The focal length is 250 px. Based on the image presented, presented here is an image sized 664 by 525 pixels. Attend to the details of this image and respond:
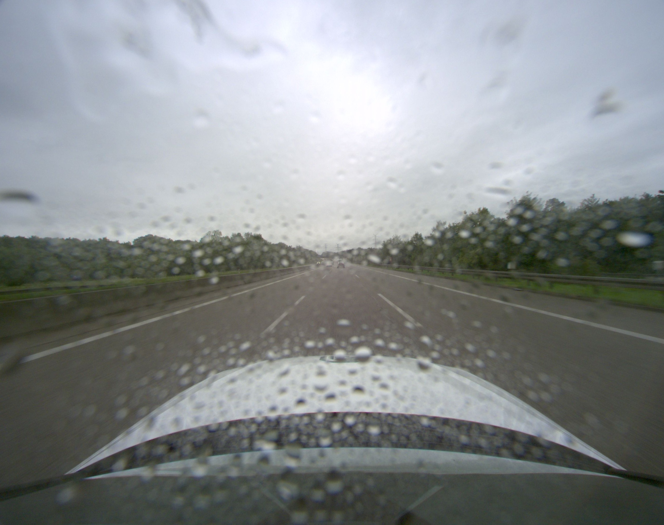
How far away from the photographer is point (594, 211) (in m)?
46.6

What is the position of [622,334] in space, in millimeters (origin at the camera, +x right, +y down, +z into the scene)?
(5476, 1398, 4761)

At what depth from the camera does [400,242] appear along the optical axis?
211ft

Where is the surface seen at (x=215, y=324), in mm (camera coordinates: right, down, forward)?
(-3073, 1592, 6303)

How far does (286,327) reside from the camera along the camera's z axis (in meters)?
5.94

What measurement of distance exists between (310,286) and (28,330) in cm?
1202

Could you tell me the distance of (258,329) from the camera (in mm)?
5833

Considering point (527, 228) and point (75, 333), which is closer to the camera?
point (75, 333)

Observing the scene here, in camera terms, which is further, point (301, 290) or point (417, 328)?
point (301, 290)

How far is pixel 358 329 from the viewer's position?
18.3 ft

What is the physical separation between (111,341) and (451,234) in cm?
4203

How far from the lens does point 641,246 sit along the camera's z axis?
40.0m

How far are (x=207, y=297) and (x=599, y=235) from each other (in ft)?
201

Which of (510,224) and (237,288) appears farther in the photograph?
(510,224)

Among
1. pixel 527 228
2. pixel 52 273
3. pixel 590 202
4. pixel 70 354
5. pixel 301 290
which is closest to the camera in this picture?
pixel 70 354

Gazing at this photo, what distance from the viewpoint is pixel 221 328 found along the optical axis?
5.91m

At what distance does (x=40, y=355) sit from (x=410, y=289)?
42.9 ft

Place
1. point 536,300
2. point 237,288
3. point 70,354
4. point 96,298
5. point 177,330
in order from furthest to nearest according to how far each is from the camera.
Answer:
point 237,288, point 536,300, point 96,298, point 177,330, point 70,354

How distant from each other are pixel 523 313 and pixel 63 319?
41.0 ft

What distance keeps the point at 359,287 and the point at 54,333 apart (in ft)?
39.4

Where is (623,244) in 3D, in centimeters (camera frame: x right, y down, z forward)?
(4813, -270, 4174)

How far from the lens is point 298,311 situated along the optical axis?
7.82 m

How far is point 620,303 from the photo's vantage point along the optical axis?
789 centimetres
